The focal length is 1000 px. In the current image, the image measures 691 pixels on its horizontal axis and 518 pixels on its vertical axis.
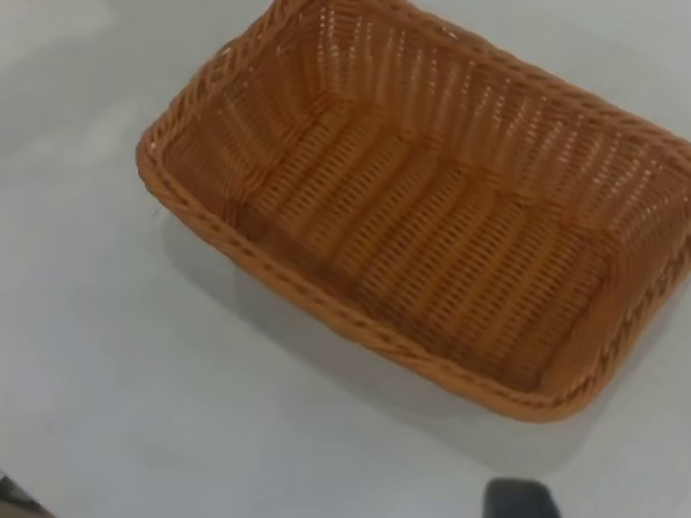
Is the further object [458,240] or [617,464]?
[458,240]

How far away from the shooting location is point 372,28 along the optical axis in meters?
0.641

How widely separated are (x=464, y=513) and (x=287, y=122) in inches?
10.91

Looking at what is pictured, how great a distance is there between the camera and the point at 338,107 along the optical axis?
681mm

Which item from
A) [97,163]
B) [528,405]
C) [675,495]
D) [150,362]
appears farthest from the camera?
[97,163]

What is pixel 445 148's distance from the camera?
661 millimetres

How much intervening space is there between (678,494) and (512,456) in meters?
0.093

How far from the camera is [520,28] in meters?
0.729

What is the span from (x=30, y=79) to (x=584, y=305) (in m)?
0.413

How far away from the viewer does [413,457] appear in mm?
571

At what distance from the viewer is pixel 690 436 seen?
0.575m

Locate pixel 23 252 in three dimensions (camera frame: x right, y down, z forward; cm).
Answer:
(-20.6, -0.4, 64.6)

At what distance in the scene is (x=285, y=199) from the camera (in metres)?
0.645

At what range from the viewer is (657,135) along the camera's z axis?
0.568 metres

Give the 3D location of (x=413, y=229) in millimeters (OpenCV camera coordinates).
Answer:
(43, -19, 633)

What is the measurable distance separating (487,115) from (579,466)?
0.221m

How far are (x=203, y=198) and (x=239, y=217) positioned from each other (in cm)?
3.3

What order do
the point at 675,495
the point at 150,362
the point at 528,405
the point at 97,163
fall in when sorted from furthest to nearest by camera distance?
the point at 97,163 → the point at 150,362 → the point at 675,495 → the point at 528,405

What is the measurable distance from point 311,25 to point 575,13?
0.210 meters

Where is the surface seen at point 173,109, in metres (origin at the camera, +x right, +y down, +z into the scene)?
(-0.099, -0.086, 0.581)

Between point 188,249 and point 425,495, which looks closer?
point 425,495

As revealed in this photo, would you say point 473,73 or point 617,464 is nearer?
point 617,464

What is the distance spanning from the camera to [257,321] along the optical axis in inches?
24.27
